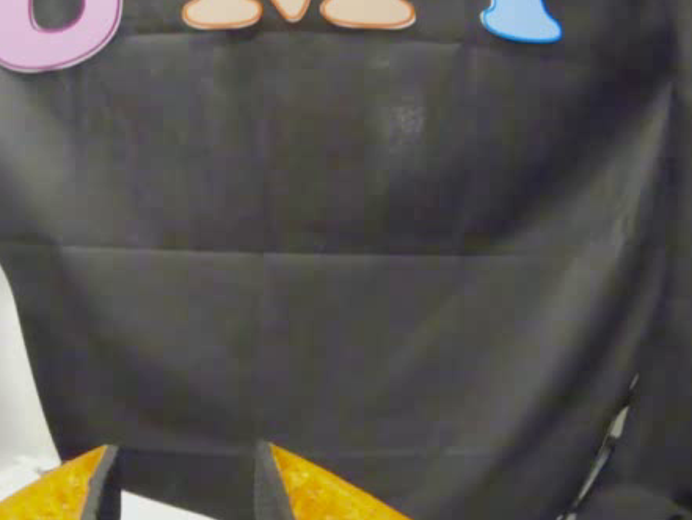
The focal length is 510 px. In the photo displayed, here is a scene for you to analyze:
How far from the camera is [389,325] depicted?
0.74 metres

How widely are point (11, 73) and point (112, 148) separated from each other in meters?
0.23

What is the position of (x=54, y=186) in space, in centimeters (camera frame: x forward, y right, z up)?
(64.3, -41.2, 12.4)

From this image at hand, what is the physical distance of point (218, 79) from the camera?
646 millimetres

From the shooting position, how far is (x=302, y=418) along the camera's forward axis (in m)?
0.75

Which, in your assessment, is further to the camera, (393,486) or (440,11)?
(393,486)

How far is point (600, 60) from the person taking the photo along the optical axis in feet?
2.32

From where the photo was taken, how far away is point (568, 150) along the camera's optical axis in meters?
0.73

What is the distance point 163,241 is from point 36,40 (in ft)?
1.35

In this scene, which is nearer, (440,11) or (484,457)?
(440,11)

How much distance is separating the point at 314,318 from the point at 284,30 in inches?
18.19

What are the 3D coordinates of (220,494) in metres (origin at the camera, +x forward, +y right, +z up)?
(0.753, -0.183, -0.446)

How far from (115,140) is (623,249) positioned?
803 millimetres

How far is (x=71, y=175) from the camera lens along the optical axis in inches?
25.38

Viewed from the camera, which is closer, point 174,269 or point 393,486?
point 174,269

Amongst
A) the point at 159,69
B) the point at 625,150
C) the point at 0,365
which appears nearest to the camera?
the point at 0,365

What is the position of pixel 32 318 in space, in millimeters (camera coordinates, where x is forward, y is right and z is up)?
(664, -465, -105)

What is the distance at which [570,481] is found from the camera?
0.83m

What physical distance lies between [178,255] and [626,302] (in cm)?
72.6

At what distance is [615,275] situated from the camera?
2.492 ft

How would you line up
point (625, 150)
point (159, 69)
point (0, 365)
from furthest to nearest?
point (625, 150) → point (159, 69) → point (0, 365)

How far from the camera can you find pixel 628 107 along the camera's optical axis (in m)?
0.73

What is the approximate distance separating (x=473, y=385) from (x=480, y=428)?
0.296 ft
